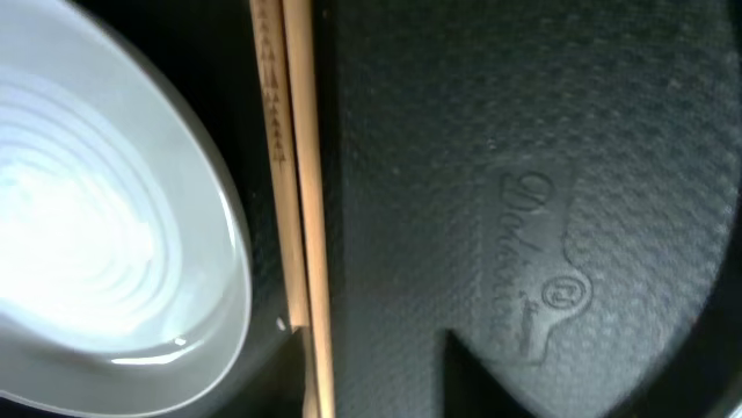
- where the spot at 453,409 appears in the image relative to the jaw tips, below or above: below
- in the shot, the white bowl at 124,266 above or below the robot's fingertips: above
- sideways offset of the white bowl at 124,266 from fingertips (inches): 4 left
